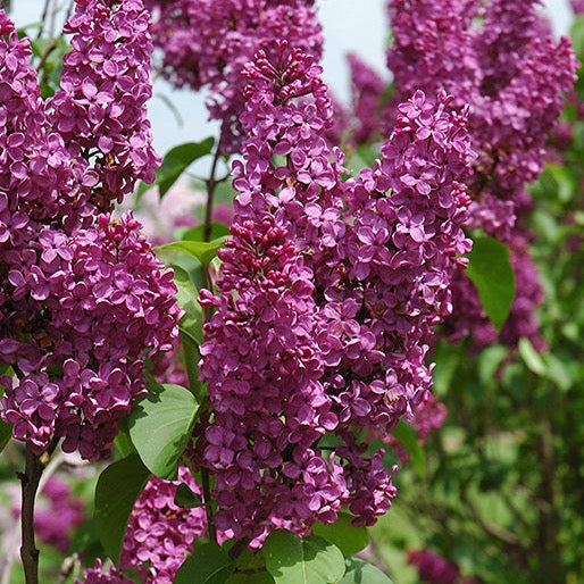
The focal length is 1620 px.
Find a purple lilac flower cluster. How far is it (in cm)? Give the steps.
Position in the image: (325, 301)
Endpoints: (284, 526), (311, 59)
Size in pixels = sqrt((311 - 284)^2 + (526 - 59)^2) = 468 px
Physical size: about 20.8 cm
Distance from the camera = focal length * physical size / size in pixels = 1620 * 20.8 / 468 = 72.0 cm
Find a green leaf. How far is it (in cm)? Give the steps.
Position in the image: (117, 501)
Endpoints: (106, 552), (131, 455)
Size in pixels = sqrt((131 - 106)^2 + (552 - 455)^2) = 100 px
Physical size: about 4.9 cm
Distance from the camera = focal length * physical size / size in pixels = 1620 * 4.9 / 100 = 79.4 cm
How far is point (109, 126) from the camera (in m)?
0.729
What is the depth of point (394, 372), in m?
0.722
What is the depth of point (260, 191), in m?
0.727
